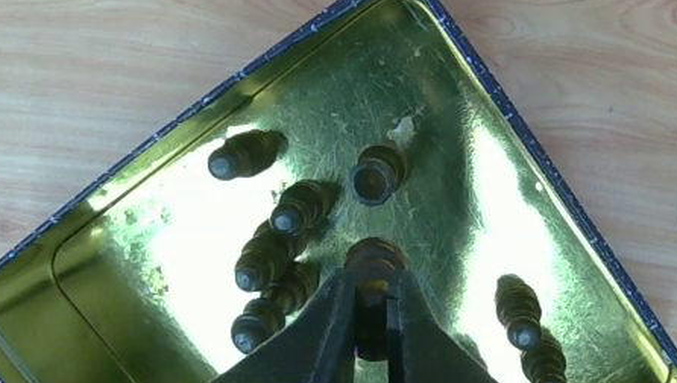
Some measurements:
Q1. How far into the scene is the surface at (75, 110), counting from the camera? No need to be exact.
A1. Roughly 0.24m from the viewpoint.

Q2. From the camera, how far is the surface at (2, 354)? No need to be exact.
A2. Around 0.21m.

Q3. the depth at the surface at (375, 25)? No need to be exact.
A3. About 0.21m.

Q4. camera to the surface at (192, 237) distance pls
No need to be exact.
A4. 0.24m from the camera.

Q5. need distance the surface at (375, 25) to the surface at (75, 110)
No need to be exact.
A5. Best guess: 0.11m.

Q6. How far into the scene is the surface at (217, 324), counting from the camera? No need to be exact.
A6. I'd estimate 0.25m.

